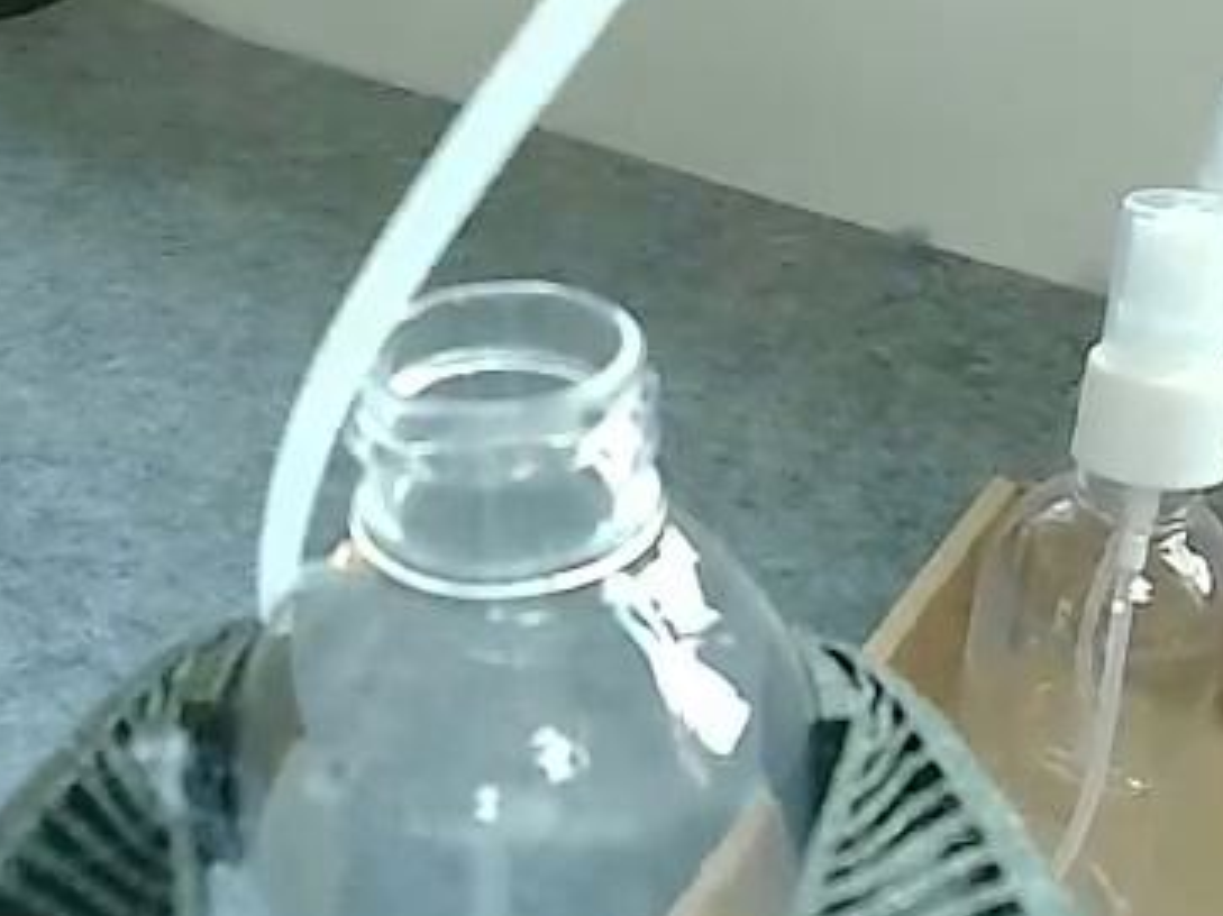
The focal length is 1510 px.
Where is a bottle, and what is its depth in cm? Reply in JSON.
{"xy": [550, 695], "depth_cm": 10.4}
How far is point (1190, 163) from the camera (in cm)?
46.0
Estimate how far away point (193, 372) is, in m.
0.463
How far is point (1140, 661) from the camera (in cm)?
24.3
